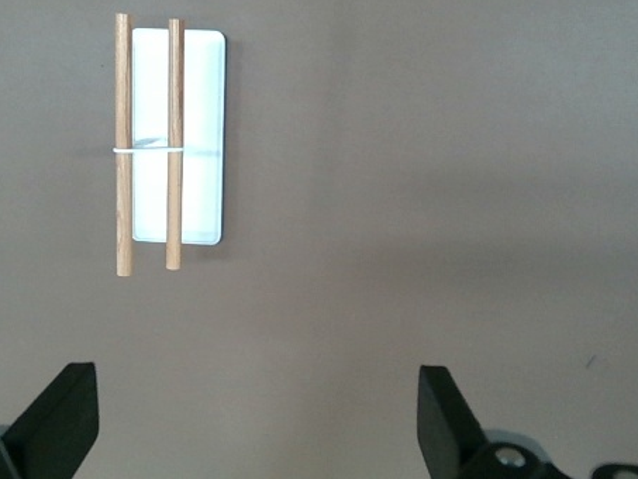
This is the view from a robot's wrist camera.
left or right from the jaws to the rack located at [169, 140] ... Left.
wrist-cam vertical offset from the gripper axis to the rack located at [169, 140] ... 8.0 cm up.
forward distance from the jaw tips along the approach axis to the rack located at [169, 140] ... 36.8 cm.
